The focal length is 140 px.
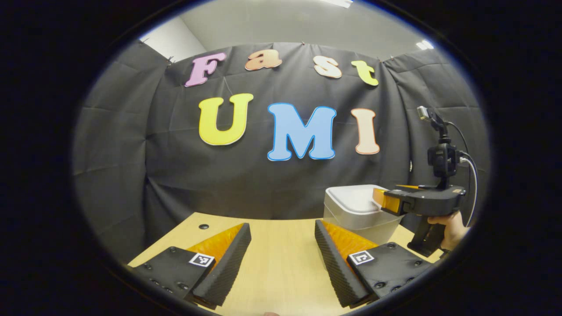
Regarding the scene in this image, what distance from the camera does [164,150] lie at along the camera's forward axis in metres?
0.655

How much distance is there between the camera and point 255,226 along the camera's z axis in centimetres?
65.6

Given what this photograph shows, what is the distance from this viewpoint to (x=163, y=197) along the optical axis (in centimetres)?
70.5

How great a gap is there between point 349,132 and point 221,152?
2.205 ft

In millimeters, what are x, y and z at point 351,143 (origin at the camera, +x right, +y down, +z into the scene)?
(378, -114, 669)

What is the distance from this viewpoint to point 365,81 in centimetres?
61.0

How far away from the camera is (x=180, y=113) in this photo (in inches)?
24.71

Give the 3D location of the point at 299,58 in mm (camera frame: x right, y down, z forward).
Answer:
(115, -676, 586)

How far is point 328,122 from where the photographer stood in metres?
0.652

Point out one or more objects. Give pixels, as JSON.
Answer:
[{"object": "table", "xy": [281, 272]}, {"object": "bin", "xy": [358, 210]}]

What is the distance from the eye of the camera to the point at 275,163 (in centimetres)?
68.5

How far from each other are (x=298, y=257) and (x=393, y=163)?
2.604ft

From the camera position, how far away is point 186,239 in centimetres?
44.4

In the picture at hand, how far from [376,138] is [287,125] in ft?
1.720

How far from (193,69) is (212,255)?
1046 mm
